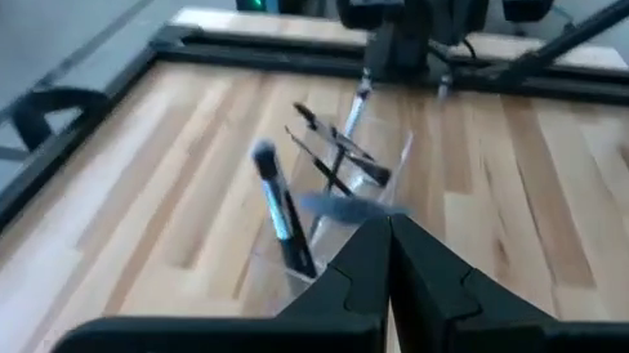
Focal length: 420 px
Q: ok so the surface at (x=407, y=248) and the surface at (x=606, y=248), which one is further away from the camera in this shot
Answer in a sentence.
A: The surface at (x=606, y=248) is more distant.
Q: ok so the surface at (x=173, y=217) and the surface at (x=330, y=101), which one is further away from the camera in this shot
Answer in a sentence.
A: The surface at (x=330, y=101) is more distant.
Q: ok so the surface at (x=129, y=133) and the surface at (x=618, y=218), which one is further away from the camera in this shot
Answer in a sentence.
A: The surface at (x=129, y=133) is more distant.
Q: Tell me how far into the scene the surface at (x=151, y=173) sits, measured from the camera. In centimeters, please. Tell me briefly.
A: 46.6 cm or so.
